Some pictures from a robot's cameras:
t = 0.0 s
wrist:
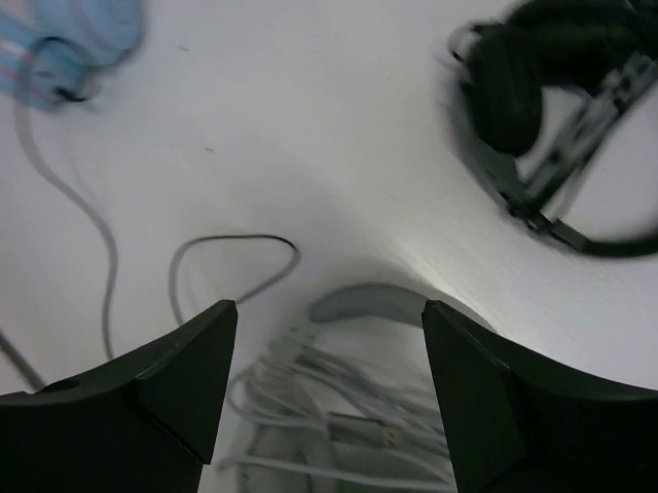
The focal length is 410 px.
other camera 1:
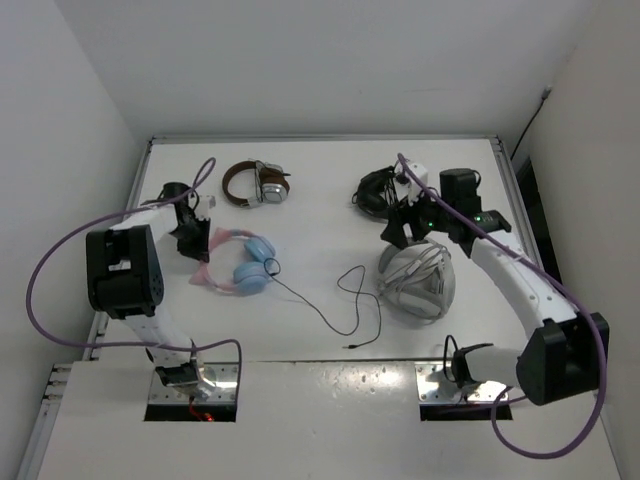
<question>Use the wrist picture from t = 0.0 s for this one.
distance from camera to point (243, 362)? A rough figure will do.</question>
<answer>33 cm.</answer>
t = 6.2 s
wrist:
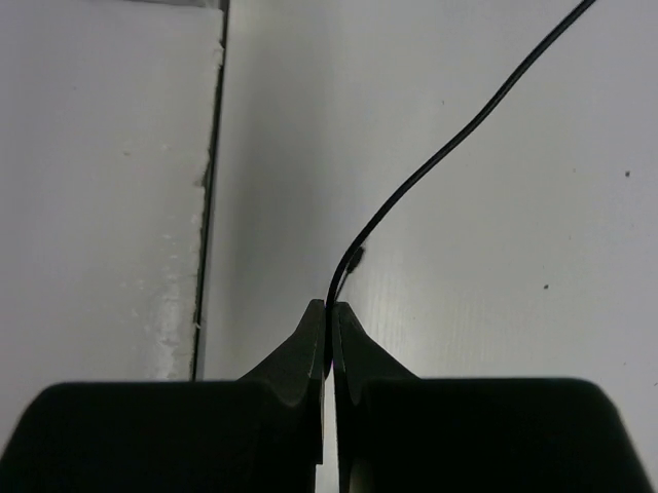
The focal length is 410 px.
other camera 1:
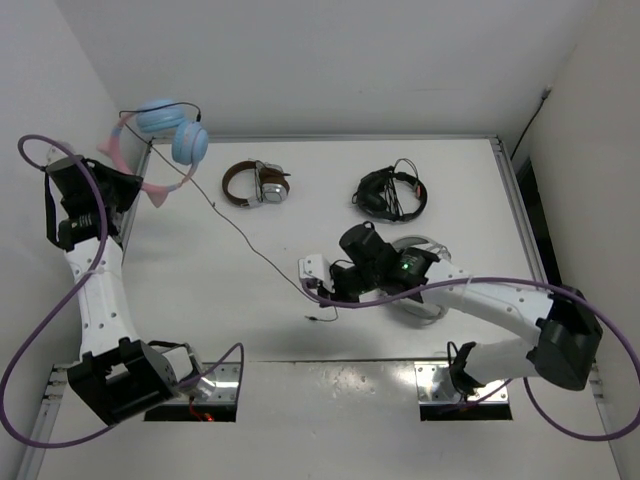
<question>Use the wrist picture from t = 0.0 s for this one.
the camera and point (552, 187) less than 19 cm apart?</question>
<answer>No.</answer>
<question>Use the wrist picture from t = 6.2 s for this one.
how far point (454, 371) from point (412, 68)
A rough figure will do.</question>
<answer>22 cm.</answer>
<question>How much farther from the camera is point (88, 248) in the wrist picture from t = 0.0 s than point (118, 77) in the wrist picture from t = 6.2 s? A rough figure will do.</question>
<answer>7 cm.</answer>
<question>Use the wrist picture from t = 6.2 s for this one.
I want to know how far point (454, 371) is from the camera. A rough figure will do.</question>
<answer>29 cm.</answer>
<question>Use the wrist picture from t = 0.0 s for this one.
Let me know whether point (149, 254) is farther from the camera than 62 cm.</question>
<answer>No.</answer>
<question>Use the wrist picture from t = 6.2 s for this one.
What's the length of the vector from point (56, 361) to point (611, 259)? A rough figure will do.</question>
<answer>41 cm.</answer>
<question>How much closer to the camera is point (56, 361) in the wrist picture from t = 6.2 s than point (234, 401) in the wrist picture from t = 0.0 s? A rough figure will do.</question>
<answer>5 cm.</answer>
